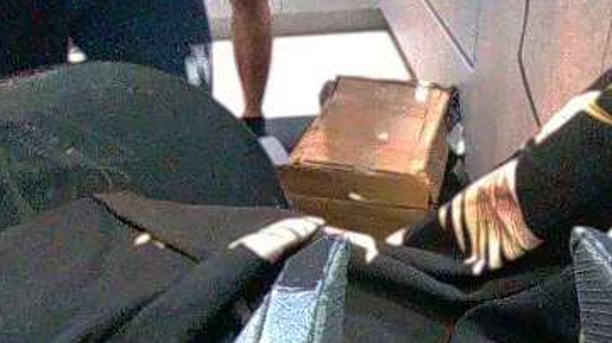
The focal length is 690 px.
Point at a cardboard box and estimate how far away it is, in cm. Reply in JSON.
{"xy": [364, 171], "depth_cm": 111.6}
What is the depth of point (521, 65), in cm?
101.8
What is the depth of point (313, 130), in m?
1.21
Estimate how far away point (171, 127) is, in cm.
44.6
